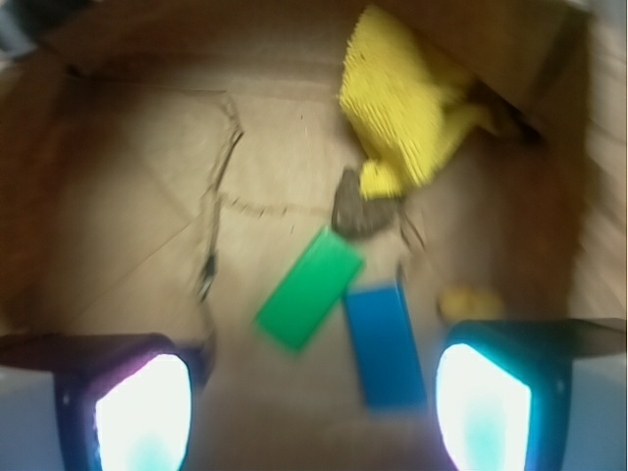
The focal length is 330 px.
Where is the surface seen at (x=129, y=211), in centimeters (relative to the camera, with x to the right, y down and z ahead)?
(-9.6, -1.6, 18.0)

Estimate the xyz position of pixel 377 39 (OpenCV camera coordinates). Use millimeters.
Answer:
(35, -88, 138)

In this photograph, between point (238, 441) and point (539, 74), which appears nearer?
point (539, 74)

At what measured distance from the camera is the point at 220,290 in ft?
0.590

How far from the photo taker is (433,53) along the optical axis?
0.134m

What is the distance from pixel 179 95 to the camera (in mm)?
182

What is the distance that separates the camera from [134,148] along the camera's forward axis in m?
0.181

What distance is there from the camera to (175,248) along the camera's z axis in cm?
18.0

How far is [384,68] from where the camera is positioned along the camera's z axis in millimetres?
137

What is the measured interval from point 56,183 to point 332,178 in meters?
0.158

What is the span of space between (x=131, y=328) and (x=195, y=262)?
0.172ft

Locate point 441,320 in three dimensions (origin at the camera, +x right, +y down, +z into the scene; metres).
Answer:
(0.080, 0.045, 0.179)

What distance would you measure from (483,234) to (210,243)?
0.154m

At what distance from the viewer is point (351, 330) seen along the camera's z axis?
173mm

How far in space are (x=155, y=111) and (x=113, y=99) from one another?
2.7 centimetres

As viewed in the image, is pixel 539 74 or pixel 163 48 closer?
pixel 539 74

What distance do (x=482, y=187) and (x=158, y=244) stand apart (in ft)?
0.608

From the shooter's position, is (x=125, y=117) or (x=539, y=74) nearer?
(x=539, y=74)

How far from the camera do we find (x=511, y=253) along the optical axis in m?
0.177

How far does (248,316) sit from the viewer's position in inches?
7.07

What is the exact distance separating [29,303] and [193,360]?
0.326ft
